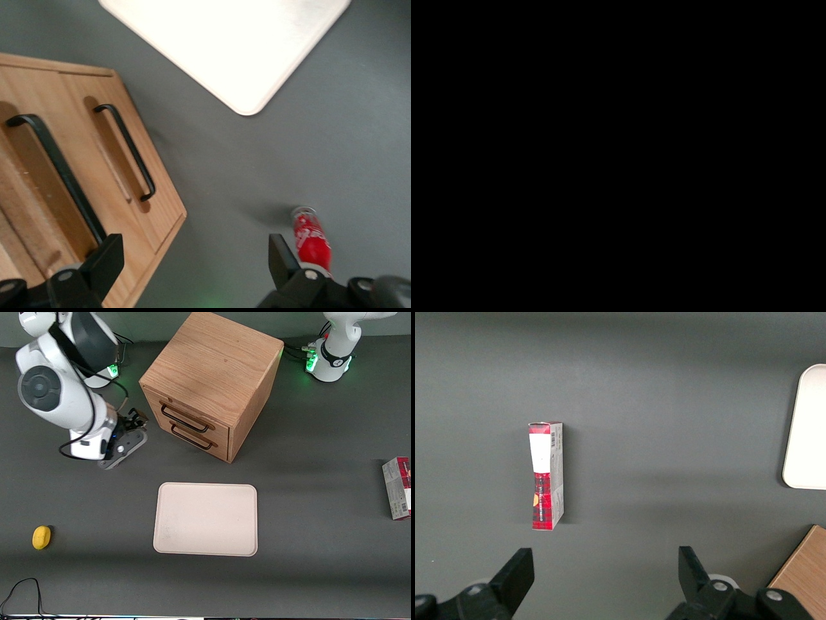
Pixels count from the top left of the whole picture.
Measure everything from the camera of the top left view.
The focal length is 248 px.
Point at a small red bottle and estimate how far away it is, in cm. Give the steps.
Position in the image: (311, 241)
Edge pixels: (295, 245), (326, 240)
Apparent size = √((326 − 295)² + (245 − 240)²) = 31 px
Real size ≈ 5.1 cm
Distance = focal length × real size ÷ apparent size = 248 × 5.1 ÷ 31 = 40.8 cm
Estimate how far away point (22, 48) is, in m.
0.533
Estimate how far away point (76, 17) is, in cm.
48.9
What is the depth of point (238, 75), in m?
0.454
